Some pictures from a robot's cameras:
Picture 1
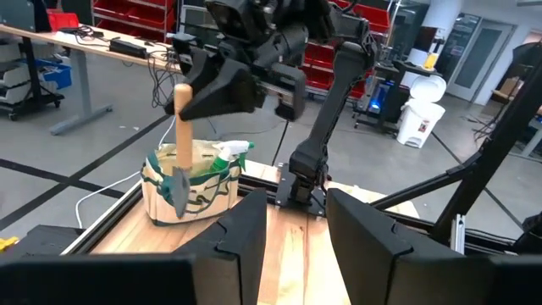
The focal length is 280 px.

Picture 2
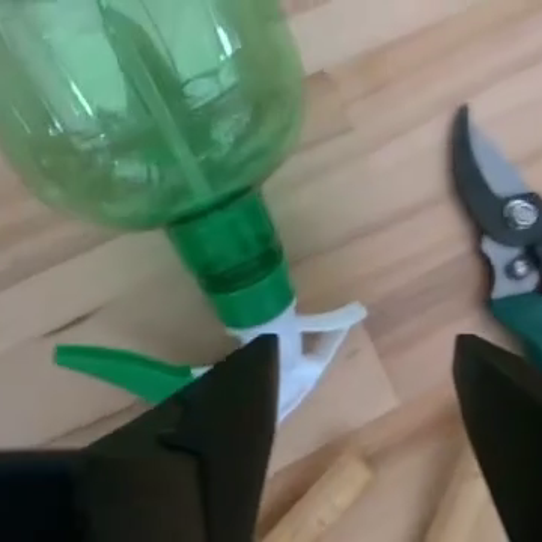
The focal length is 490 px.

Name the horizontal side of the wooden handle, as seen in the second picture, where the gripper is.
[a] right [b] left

b

